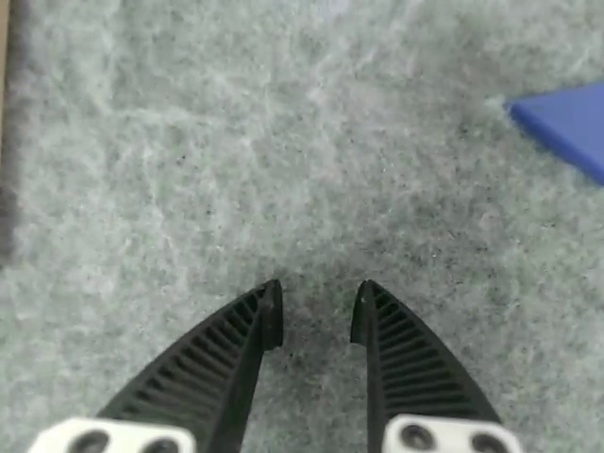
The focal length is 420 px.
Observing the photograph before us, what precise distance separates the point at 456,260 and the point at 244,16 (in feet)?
0.321

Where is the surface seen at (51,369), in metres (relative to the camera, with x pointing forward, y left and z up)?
(0.116, 0.071, -0.039)

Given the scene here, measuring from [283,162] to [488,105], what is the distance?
2.70 inches

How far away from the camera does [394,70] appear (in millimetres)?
131

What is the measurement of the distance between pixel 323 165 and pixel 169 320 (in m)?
0.063

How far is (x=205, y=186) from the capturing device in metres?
0.123

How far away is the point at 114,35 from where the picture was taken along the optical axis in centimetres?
11.9

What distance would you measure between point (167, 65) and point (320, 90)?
0.044 metres

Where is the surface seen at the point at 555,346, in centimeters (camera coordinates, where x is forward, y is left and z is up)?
(13.9, -7.9, -3.9)

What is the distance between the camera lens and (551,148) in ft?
0.457

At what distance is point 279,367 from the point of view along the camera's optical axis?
124 millimetres

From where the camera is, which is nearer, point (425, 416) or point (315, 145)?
point (425, 416)

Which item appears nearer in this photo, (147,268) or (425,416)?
(425,416)

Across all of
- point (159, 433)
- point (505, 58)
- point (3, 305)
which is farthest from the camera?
point (505, 58)

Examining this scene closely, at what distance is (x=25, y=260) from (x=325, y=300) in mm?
83

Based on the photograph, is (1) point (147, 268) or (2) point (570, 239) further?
(2) point (570, 239)

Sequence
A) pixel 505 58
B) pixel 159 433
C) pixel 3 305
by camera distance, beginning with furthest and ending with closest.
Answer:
1. pixel 505 58
2. pixel 3 305
3. pixel 159 433

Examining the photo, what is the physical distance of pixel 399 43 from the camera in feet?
0.432

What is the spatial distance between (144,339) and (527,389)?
0.389 feet

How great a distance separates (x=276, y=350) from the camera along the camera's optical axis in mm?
124

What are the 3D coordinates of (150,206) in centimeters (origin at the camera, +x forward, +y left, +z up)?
(12.0, 4.6, 0.6)

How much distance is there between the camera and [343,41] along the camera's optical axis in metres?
0.129

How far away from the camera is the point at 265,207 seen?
4.91 inches
